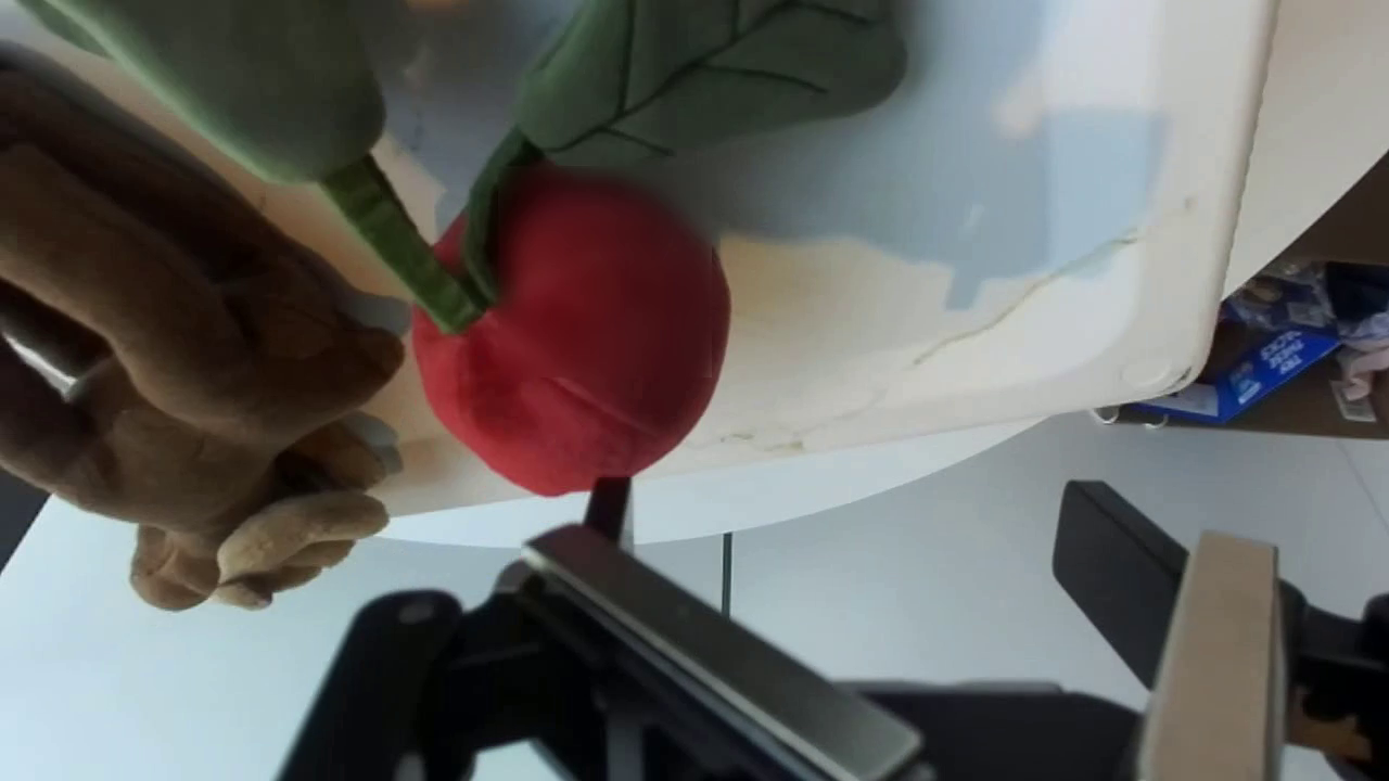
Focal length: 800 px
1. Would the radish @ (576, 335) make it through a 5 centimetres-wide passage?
no
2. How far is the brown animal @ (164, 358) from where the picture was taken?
It's 18.8 centimetres away.
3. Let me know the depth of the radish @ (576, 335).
16.6 centimetres, roughly.
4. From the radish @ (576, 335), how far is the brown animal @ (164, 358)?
I'd say 10.3 centimetres.
